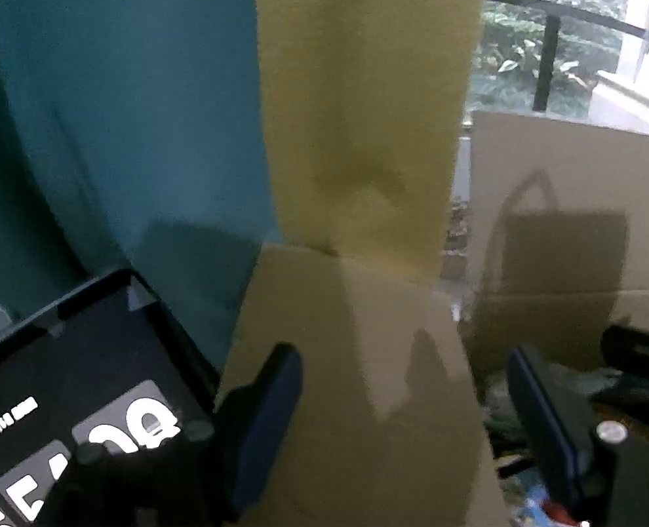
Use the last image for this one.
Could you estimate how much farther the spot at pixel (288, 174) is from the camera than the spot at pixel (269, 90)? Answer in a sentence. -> It's 0.03 m deeper.
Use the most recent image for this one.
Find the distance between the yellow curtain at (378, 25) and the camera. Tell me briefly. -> Approximately 0.11 m.
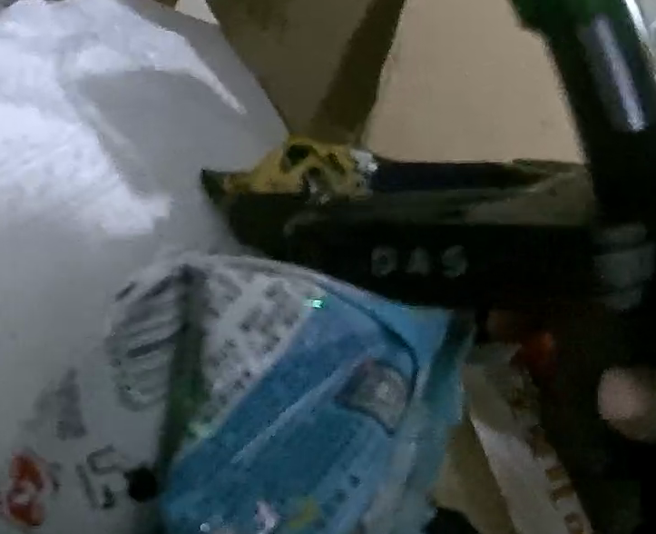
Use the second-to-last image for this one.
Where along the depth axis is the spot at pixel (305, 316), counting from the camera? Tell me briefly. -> 0.15 m from the camera.
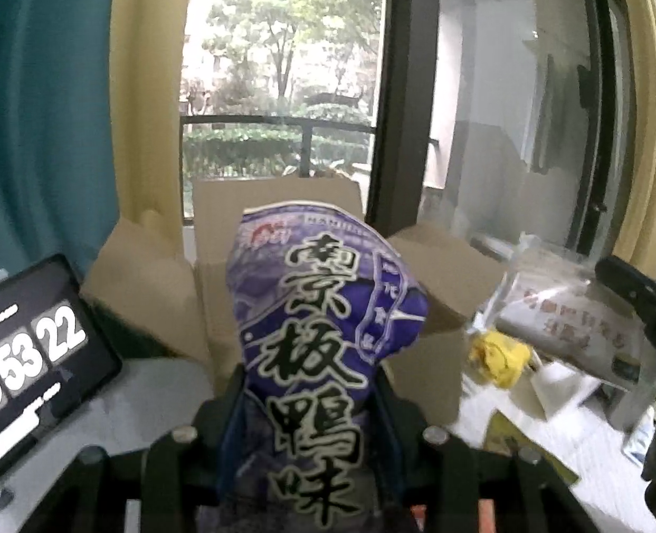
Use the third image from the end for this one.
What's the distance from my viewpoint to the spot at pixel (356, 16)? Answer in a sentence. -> It's roughly 0.11 m from the lens.
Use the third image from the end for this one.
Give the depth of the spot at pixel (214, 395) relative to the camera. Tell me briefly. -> Maybe 0.21 m.
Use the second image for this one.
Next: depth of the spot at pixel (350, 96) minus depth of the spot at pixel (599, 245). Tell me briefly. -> Roughly 0.15 m farther from the camera.
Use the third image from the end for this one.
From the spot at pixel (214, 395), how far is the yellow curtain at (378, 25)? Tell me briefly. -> Roughly 0.20 m.
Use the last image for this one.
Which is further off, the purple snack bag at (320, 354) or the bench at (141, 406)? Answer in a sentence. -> The bench, it's more distant.
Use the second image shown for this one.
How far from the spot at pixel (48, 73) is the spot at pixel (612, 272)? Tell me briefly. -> About 0.26 m apart.
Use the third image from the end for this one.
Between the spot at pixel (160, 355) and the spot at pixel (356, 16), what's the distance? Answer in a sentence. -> I'd say 0.18 m.
